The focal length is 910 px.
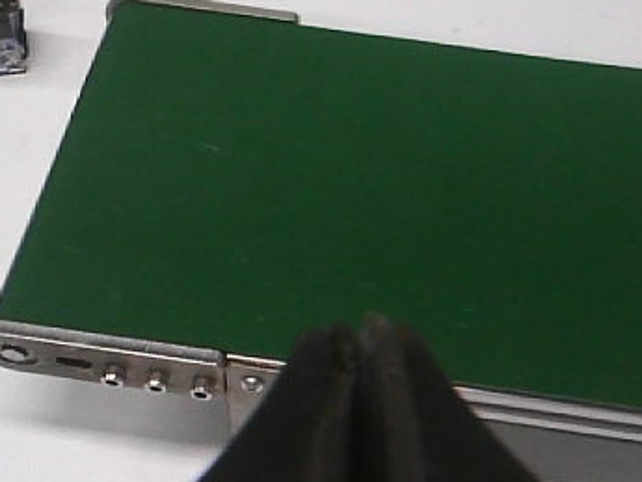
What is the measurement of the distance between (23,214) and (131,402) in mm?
102

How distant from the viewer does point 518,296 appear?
31.1 cm

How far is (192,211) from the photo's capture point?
0.325 m

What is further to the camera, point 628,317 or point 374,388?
point 628,317

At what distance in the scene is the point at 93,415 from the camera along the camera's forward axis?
0.356 metres

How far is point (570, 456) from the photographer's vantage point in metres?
0.355

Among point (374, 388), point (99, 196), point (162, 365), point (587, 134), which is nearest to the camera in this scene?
point (374, 388)

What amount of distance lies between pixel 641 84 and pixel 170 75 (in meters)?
0.190

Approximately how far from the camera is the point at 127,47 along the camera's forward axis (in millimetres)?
364

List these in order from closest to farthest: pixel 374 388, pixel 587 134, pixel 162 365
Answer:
pixel 374 388 < pixel 162 365 < pixel 587 134

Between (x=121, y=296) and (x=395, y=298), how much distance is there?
0.091 meters

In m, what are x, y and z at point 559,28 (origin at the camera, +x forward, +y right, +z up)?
(0.477, 0.127, 0.113)

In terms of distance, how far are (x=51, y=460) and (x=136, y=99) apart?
0.137 meters

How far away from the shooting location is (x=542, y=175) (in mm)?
340

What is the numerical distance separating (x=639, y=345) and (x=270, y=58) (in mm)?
177

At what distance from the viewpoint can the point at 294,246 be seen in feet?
1.047

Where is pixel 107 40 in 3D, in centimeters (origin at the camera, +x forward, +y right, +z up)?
(36.6, -8.6, 8.1)

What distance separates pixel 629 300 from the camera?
1.024ft

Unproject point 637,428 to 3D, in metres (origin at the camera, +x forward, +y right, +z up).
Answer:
(0.295, 0.102, -0.060)

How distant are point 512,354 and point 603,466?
0.086 metres

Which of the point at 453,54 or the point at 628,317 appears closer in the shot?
the point at 628,317

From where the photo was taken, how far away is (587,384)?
295 millimetres

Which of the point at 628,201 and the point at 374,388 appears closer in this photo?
the point at 374,388
